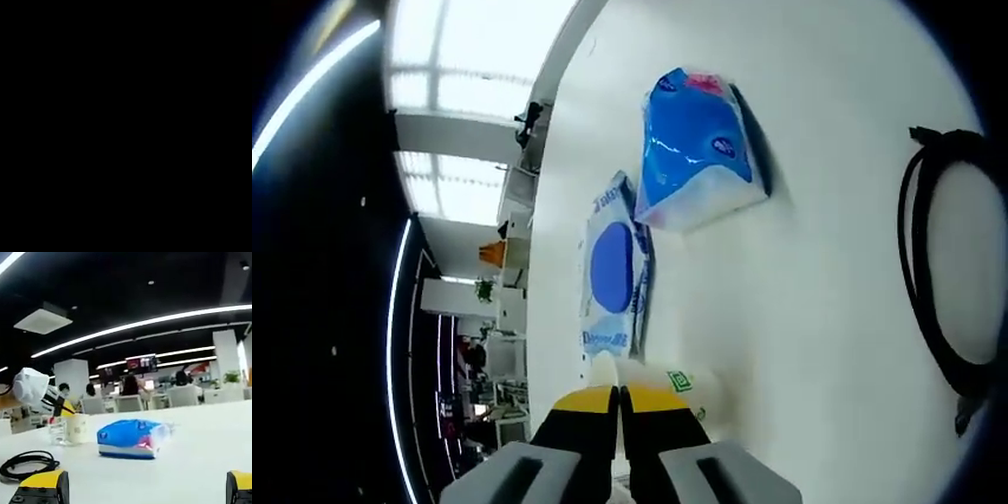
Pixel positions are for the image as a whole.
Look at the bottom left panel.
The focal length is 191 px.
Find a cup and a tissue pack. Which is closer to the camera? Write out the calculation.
Cup: at (77, 428), depth ≈ 51.5 cm
Tissue pack: at (131, 438), depth ≈ 37.8 cm
Comparison: 37.8 < 51.5
Closer to the camera: tissue pack
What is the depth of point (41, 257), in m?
2.079
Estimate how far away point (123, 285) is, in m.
3.341
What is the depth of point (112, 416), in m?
1.205
